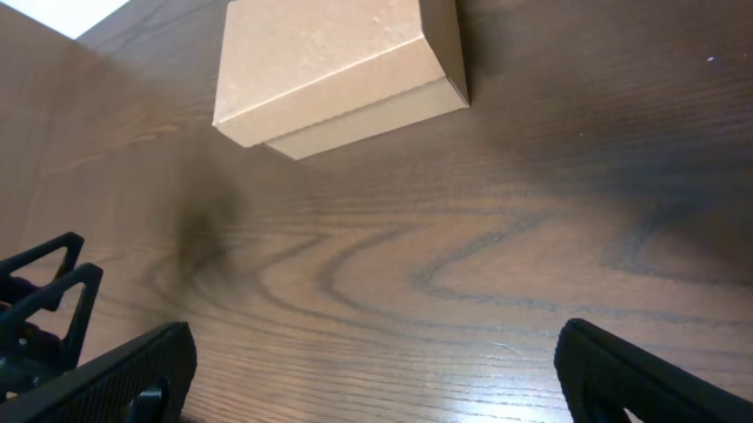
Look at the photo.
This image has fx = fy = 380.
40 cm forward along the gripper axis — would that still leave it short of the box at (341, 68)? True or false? False.
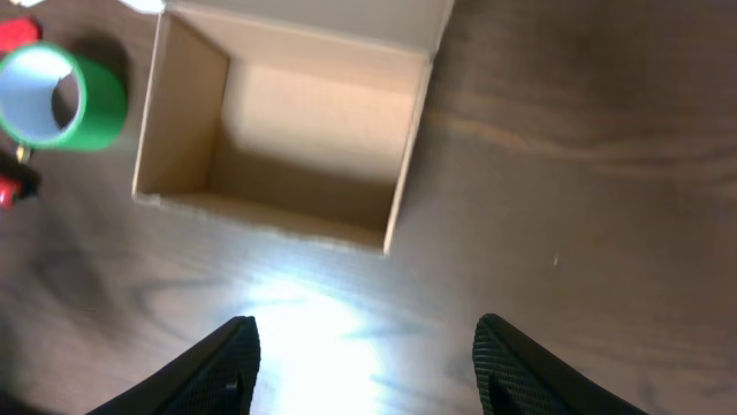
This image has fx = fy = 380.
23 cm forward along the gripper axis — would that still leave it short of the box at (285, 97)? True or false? True.
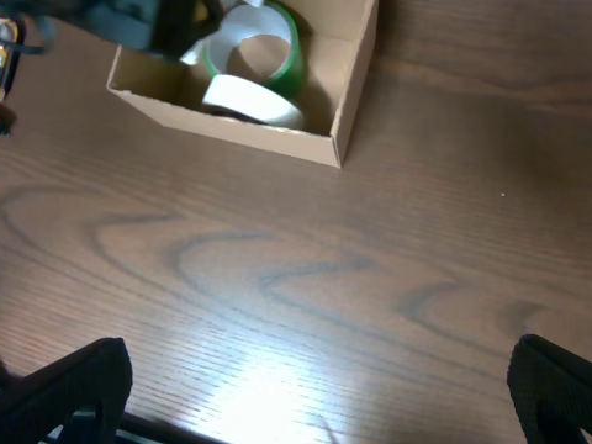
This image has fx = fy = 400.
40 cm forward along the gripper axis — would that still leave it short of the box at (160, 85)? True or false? False.
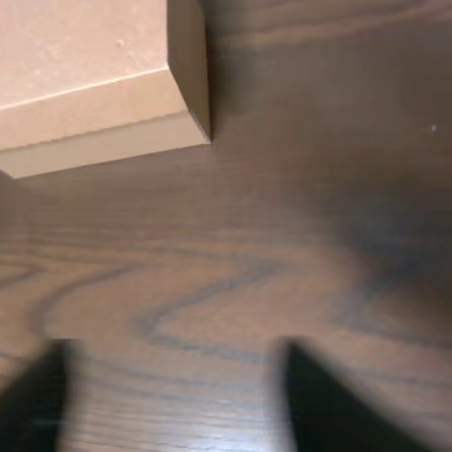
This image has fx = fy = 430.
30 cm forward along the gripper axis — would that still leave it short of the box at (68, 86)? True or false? False.
